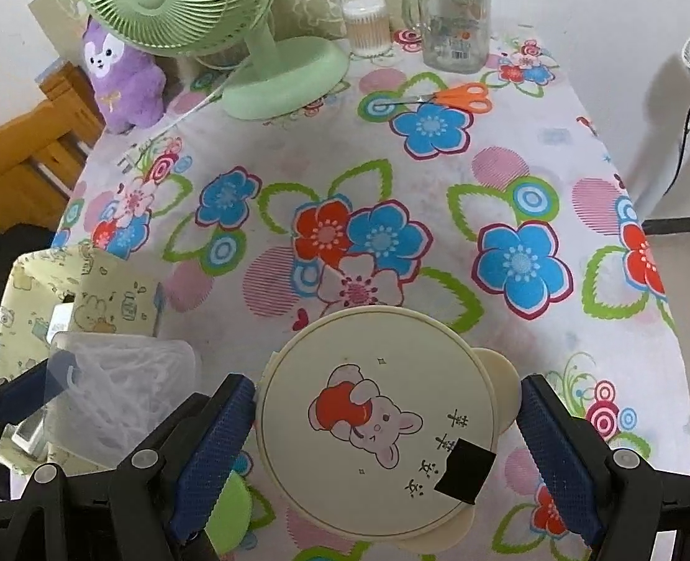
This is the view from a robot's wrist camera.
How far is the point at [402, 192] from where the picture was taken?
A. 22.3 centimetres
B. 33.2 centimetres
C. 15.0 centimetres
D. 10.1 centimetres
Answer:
B. 33.2 centimetres
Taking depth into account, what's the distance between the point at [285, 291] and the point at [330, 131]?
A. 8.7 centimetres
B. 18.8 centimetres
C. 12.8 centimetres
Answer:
B. 18.8 centimetres
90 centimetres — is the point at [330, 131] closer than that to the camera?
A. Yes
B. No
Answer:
A. Yes
